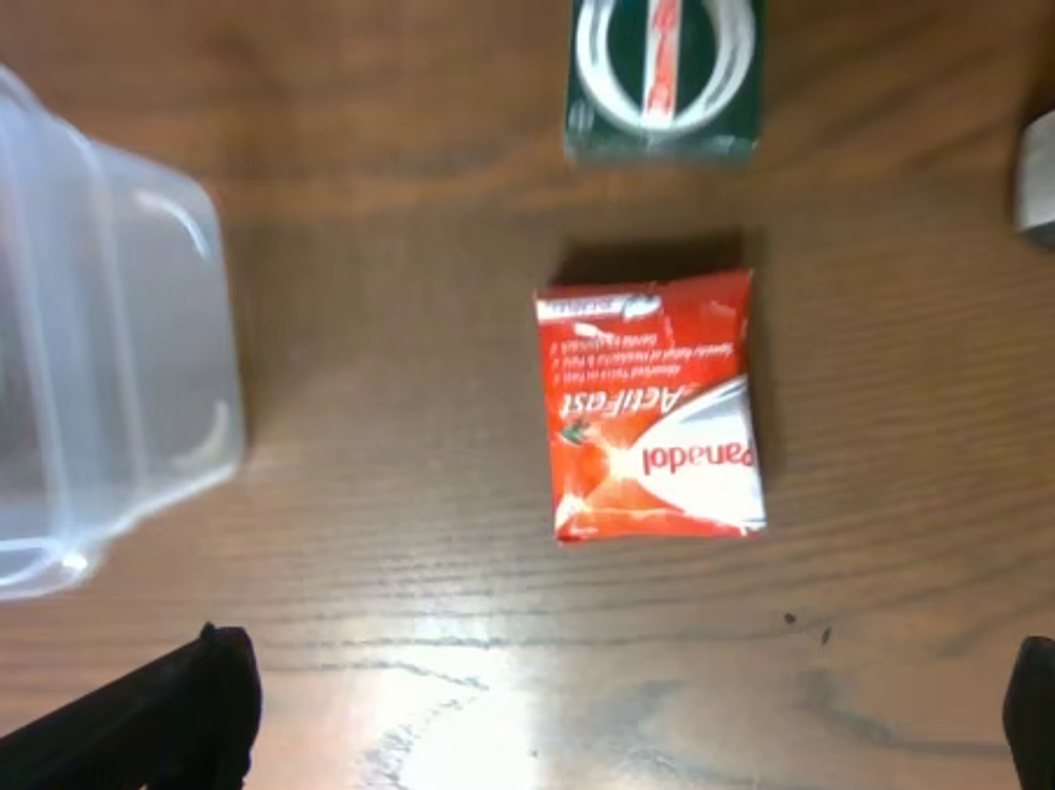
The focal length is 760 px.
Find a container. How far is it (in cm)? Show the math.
Position in the image: (61, 231)
Edges: (68, 127), (68, 586)
Apparent size = 586 - 127 = 459 px
Physical size ≈ 17.1 cm
Distance = focal length * physical size / apparent size = 760 * 17.1 / 459 = 28.3 cm
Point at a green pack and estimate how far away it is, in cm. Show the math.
Position in the image: (667, 54)
Edges: (569, 80), (760, 80)
Apparent size = 760 - 569 = 191 px
Physical size ≈ 6.1 cm
Distance = focal length * physical size / apparent size = 760 * 6.1 / 191 = 24.3 cm
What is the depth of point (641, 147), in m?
0.250
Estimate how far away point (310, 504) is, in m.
0.286
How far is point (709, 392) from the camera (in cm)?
24.0
